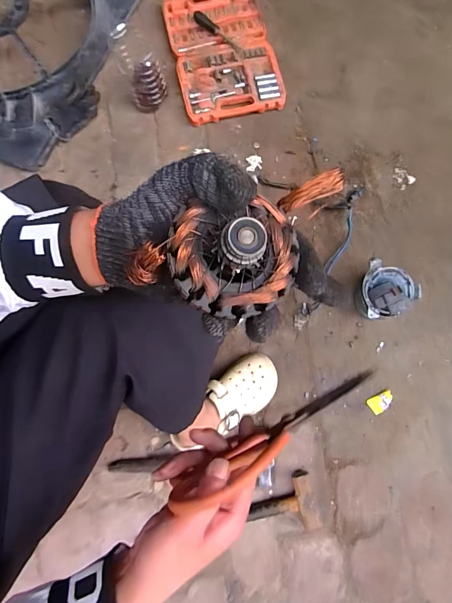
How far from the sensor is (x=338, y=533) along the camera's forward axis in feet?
2.320

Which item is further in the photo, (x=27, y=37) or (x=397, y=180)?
(x=27, y=37)

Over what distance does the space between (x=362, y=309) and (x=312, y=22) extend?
790mm

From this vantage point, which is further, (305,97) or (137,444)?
(305,97)

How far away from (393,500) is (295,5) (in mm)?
1237

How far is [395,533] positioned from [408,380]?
304 mm

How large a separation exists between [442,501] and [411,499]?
0.060 metres

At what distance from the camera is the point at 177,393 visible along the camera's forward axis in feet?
1.430

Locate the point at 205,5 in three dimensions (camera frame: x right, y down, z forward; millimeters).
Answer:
(-55, -783, 934)

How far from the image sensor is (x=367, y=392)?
749 millimetres

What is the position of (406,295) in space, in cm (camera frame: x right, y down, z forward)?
(35.9, -1.1, 70.3)

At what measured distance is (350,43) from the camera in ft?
3.062

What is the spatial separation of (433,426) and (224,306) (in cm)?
72.5

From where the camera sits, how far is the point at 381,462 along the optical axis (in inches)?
28.14

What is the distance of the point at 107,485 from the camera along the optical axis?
73.1cm

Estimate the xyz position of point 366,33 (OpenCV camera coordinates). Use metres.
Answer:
(0.373, -0.711, 0.937)

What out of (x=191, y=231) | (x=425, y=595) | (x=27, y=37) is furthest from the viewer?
(x=27, y=37)

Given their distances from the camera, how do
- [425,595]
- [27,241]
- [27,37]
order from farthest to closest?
[27,37], [425,595], [27,241]

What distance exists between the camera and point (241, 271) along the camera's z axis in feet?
0.697

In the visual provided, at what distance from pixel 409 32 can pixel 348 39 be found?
155 mm

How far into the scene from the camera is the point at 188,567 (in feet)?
0.864

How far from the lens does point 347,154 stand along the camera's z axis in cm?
85.8

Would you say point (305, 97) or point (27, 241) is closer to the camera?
point (27, 241)
